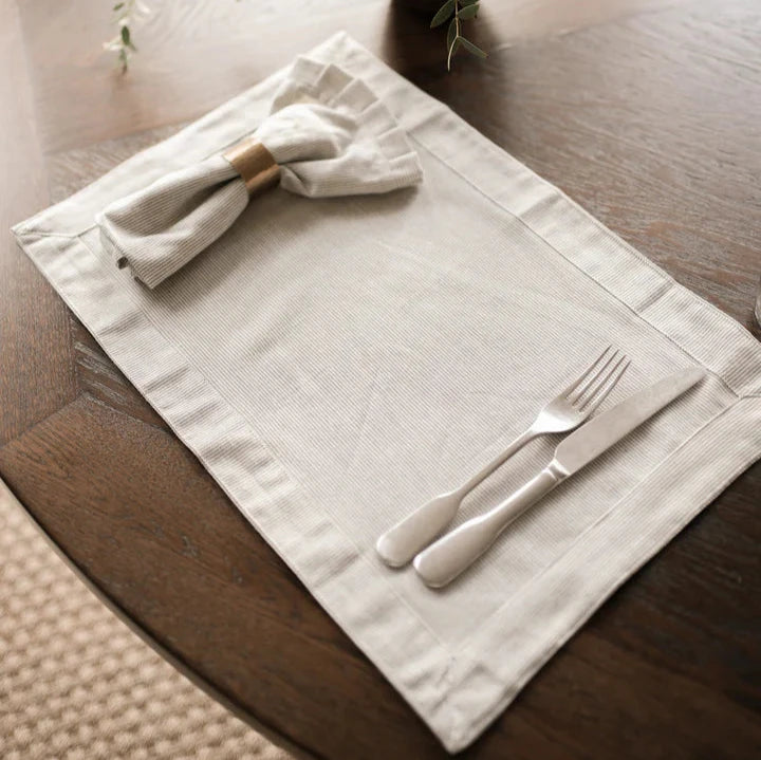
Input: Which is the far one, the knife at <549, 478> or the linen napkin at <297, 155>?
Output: linen napkin
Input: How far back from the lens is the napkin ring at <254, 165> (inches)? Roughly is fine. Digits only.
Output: 37
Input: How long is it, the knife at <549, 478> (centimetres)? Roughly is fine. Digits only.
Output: 23
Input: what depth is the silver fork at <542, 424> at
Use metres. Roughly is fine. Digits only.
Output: 0.83
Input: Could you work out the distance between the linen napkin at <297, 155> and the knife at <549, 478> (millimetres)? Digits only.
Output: 323
